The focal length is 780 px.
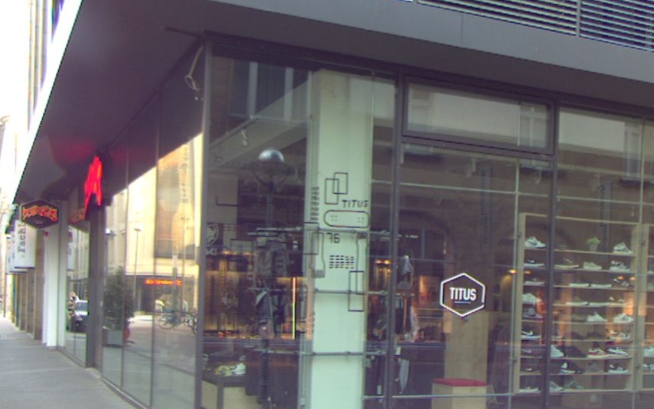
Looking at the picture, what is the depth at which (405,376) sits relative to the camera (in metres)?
10.1

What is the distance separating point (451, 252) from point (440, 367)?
10.6m

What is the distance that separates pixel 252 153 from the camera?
1299 cm

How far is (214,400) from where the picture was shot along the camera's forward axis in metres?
8.40

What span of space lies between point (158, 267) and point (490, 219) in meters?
10.6

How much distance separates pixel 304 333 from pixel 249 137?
10.4 ft

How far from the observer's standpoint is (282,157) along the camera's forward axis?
13.1m

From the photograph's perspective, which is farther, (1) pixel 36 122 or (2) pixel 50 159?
(2) pixel 50 159

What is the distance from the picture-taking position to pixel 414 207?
20.0 m

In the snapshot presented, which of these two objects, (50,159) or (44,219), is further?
(44,219)

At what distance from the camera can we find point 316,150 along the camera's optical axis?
840 cm

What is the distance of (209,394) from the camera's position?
8.70 m

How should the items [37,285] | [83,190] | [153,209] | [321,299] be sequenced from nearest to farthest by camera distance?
[321,299], [153,209], [83,190], [37,285]

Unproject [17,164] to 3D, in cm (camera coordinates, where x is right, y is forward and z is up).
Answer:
(-647, 1635, 77)

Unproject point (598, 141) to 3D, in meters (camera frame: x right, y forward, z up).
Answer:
(3.39, 10.07, 0.73)

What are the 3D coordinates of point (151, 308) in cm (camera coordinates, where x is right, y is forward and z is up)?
(-208, 907, -117)

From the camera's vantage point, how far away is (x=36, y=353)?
1736cm

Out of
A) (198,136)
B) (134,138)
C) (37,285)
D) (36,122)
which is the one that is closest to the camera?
(198,136)

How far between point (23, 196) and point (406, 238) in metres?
10.8

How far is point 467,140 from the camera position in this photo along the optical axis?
8.69 m

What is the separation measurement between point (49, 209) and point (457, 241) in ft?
34.1

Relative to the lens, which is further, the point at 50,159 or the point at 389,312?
the point at 50,159

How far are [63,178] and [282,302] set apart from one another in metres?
11.2
